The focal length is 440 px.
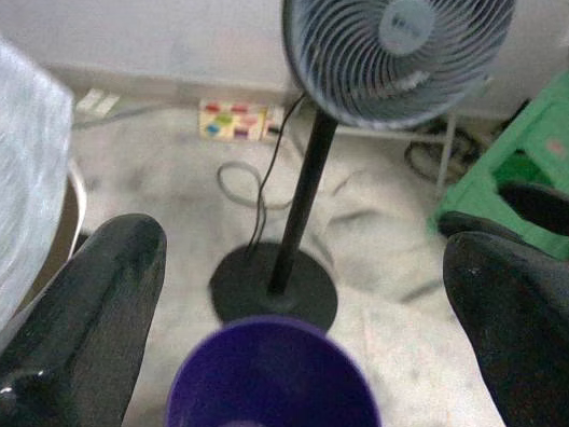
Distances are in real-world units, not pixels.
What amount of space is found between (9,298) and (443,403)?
90.5 centimetres

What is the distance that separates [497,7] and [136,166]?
3.099 ft

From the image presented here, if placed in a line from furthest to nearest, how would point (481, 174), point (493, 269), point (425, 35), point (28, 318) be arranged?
1. point (481, 174)
2. point (425, 35)
3. point (493, 269)
4. point (28, 318)

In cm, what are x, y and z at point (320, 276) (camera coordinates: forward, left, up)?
(103.2, -8.4, -14.9)

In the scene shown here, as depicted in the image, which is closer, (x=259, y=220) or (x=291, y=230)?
(x=291, y=230)

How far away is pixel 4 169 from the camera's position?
216 mm

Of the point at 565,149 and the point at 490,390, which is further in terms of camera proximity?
the point at 565,149

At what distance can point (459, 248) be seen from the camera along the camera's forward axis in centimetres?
9.8

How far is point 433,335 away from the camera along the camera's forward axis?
100.9 cm

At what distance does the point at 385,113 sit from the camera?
21.20 inches

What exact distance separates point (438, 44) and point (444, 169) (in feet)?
3.00

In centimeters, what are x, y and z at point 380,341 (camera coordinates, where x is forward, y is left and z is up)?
(96.9, -21.3, -28.3)

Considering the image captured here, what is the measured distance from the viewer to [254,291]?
37.90 inches

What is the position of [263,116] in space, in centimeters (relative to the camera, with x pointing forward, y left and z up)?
(145.8, 7.0, 31.7)

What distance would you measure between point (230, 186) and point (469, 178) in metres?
0.63

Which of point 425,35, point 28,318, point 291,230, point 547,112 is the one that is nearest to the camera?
point 28,318

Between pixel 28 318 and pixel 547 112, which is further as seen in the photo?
pixel 547 112

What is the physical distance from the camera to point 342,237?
1.16 meters

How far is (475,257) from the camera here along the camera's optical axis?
0.09 m

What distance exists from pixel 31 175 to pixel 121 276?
0.641ft

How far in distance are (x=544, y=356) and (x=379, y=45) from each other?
18.80 inches

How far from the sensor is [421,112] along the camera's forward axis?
0.54 m

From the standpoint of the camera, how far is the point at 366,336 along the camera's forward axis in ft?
3.17
